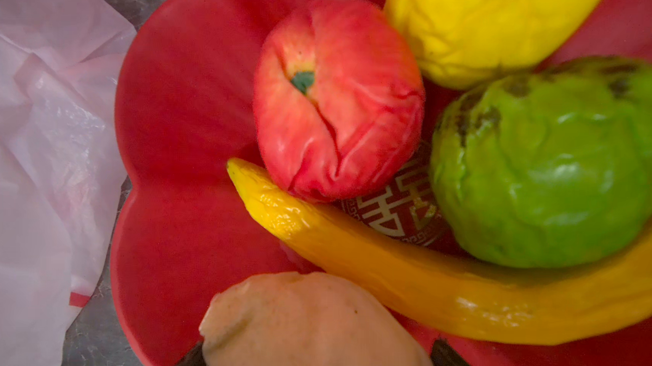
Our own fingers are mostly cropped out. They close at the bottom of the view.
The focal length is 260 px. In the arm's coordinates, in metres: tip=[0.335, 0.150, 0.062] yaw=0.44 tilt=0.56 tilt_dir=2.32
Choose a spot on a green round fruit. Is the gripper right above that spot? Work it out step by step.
Green round fruit: pixel (558, 147)
Spot straight below the gripper: (313, 359)
Offset right in the image ≈ 0.070 m
Offset up in the image ≈ 0.064 m
Image right, in the arm's axes = (cos(yaw), sin(yaw)) = (cos(0.44), sin(0.44)) = (0.905, 0.426)
Image up, in the arm's axes = (-sin(yaw), cos(yaw)) = (-0.426, 0.905)
Move = offset right × image right + offset up × image up = 0.070 × (0.905, 0.426) + 0.064 × (-0.426, 0.905) = (0.036, 0.088) m
New position = tip + move = (0.335, 0.150) + (0.036, 0.088) = (0.371, 0.238) m
Length of the move = √(0.036² + 0.088²) = 0.095 m
Lined up (within 0.02 m)? 0.095 ≥ 0.02, so no
